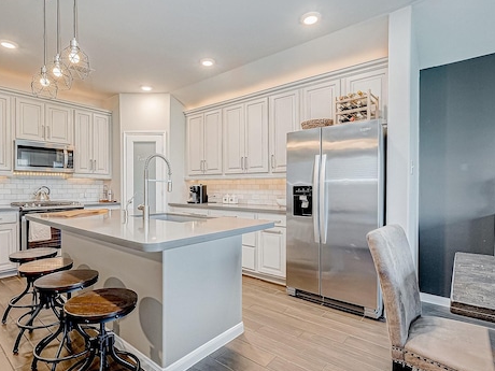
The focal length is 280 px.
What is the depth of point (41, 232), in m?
3.785
